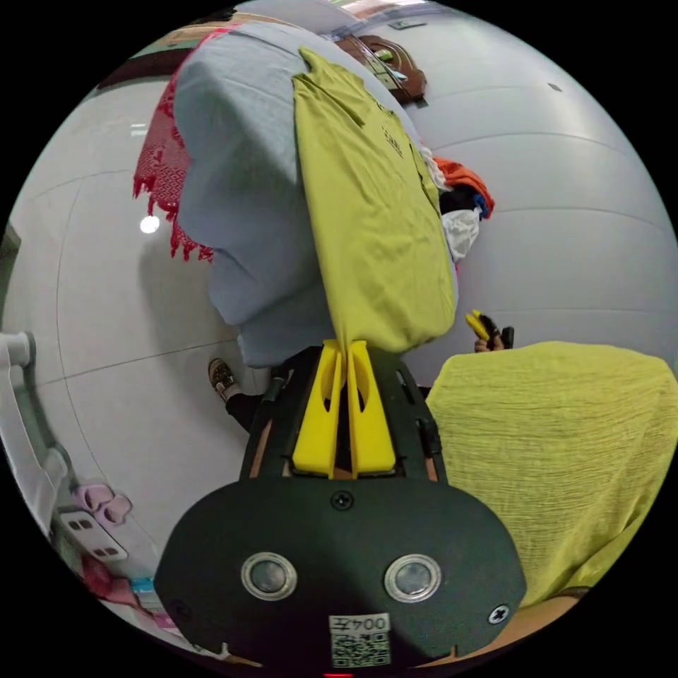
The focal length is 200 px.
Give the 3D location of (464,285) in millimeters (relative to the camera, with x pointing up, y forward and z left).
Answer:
(396, 1125, -796)

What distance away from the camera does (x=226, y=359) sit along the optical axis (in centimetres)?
90.4

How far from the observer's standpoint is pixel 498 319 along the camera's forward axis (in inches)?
41.40

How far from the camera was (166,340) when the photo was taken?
0.689 metres

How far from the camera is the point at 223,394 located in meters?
0.810

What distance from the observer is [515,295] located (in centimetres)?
96.4

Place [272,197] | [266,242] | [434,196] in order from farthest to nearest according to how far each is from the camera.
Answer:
[434,196] → [266,242] → [272,197]

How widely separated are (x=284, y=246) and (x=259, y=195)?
3.06 inches

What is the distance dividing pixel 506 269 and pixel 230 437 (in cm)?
192.7

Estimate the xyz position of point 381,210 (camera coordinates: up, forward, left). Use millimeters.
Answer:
(243, 304, -69)

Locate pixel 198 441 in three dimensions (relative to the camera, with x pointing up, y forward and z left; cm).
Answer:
(-47.1, 75.8, 72.0)

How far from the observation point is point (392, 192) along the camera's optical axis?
0.347m

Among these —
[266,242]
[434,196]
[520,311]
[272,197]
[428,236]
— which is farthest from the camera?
[520,311]

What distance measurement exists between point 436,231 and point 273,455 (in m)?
0.840

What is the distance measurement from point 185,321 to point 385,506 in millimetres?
1048

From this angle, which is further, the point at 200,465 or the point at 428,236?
the point at 200,465

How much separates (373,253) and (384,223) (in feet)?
0.292

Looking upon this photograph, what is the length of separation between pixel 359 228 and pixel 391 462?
278mm

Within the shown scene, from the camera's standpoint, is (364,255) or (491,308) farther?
(491,308)

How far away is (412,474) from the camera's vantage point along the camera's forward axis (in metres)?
0.057

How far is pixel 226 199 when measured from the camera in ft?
0.607

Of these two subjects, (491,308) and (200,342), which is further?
(491,308)

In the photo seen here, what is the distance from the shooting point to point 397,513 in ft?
0.138
